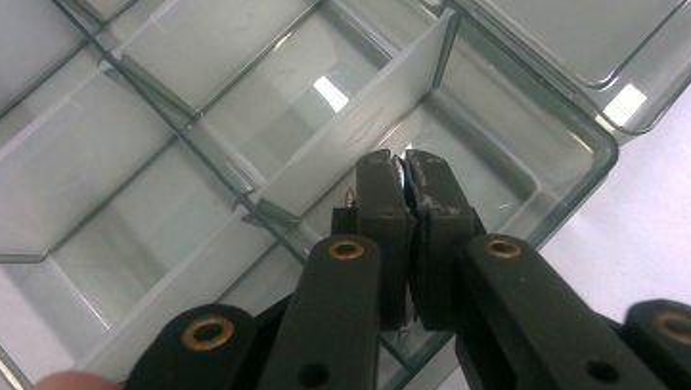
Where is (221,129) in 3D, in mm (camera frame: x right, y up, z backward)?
(-40, 21, -136)

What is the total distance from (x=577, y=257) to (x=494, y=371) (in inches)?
2.81

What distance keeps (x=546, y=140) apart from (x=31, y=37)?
16.2cm

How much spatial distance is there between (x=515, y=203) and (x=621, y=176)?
3.4 centimetres

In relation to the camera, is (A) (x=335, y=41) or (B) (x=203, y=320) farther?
(A) (x=335, y=41)

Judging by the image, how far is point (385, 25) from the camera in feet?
0.450

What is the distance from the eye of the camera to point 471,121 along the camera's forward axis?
0.129 meters

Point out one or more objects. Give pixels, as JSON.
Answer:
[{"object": "organizer box", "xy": [577, 132]}]

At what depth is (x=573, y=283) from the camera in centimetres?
12.0

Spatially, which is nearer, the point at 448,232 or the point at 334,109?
the point at 448,232

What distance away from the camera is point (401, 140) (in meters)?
0.130

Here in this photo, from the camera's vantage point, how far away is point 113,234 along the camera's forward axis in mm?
134

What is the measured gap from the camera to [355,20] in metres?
0.138

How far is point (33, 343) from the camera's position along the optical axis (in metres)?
0.132

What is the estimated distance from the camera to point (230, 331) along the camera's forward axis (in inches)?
2.41

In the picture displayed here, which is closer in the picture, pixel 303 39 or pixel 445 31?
pixel 445 31

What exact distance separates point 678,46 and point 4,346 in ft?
0.760

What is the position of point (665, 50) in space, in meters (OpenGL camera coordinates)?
(0.103, 0.046, -0.127)
